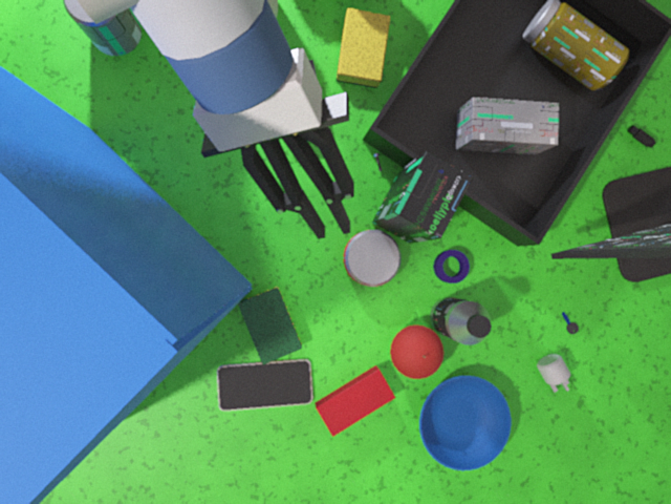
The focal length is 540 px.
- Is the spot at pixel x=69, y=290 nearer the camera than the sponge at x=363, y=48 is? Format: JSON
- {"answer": true}
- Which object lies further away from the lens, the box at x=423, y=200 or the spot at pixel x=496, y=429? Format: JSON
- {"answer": "spot at pixel x=496, y=429"}
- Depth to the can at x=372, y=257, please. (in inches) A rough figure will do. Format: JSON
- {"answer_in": 32}
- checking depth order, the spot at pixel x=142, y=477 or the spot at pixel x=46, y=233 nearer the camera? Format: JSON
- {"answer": "spot at pixel x=46, y=233"}
